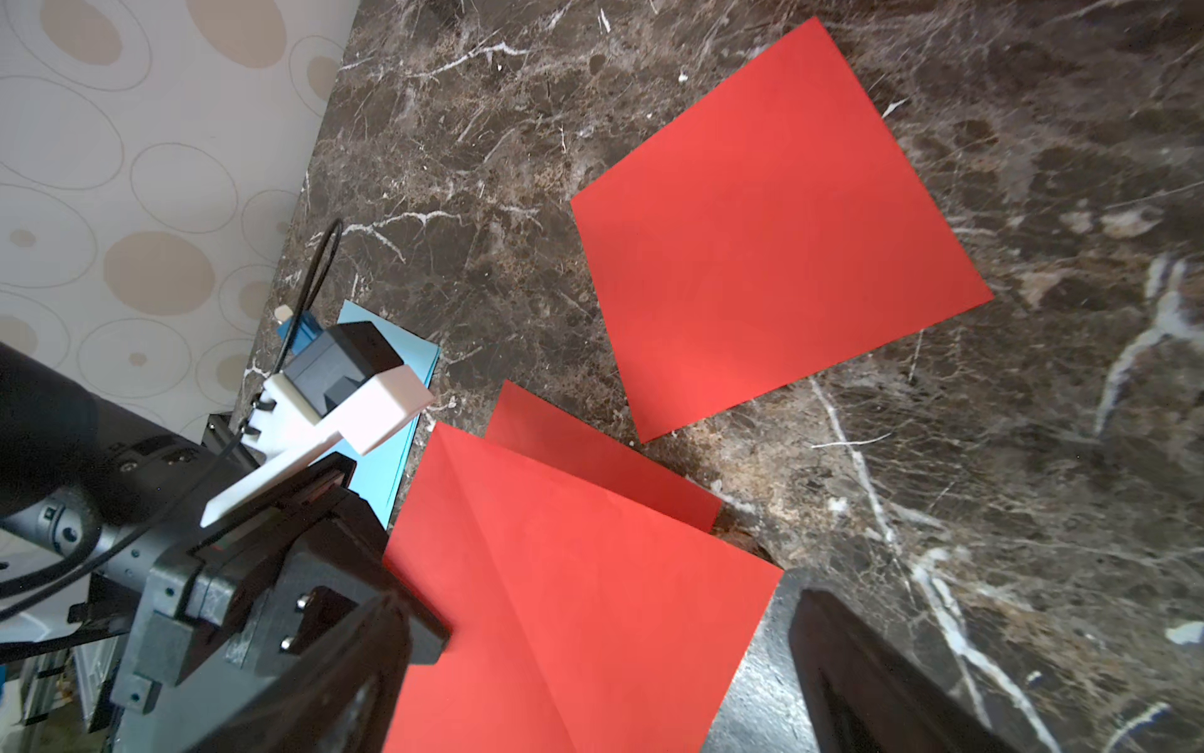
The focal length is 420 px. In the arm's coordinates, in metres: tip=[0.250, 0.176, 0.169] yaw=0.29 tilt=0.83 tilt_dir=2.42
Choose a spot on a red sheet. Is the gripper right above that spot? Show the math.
Red sheet: pixel (775, 252)
Spot straight below the gripper: (720, 549)
Error right in the picture ≈ 0.025 m
Error up in the picture ≈ 0.148 m
Picture right, in the arm's axes = (cos(yaw), sin(yaw)) = (cos(0.29), sin(0.29)) = (0.958, 0.286)
Picture up, in the arm's axes = (-sin(yaw), cos(yaw)) = (-0.286, 0.958)
Move = error right * picture right + error up * picture up = 0.025 * (0.958, 0.286) + 0.148 * (-0.286, 0.958) = (-0.018, 0.149) m
Target = tip + move = (0.250, 0.176) + (-0.018, 0.149) = (0.232, 0.325) m
Distance to move = sqrt((-0.018)^2 + 0.149^2) = 0.150 m
Lined up (within 0.02 m)? 0.150 >= 0.02, so no
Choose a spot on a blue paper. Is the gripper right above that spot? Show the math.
Blue paper: pixel (378, 469)
Spot straight below the gripper: (720, 549)
Error right in the picture ≈ -0.344 m
Error up in the picture ≈ 0.031 m
Picture right, in the arm's axes = (cos(yaw), sin(yaw)) = (cos(0.29), sin(0.29)) = (0.958, 0.286)
Picture up, in the arm's axes = (-sin(yaw), cos(yaw)) = (-0.286, 0.958)
Move = error right * picture right + error up * picture up = -0.344 * (0.958, 0.286) + 0.031 * (-0.286, 0.958) = (-0.338, -0.069) m
Target = tip + move = (0.250, 0.176) + (-0.338, -0.069) = (-0.088, 0.107) m
Distance to move = sqrt((-0.338)^2 + (-0.069)^2) = 0.345 m
Lined up (within 0.02 m)? 0.345 >= 0.02, so no
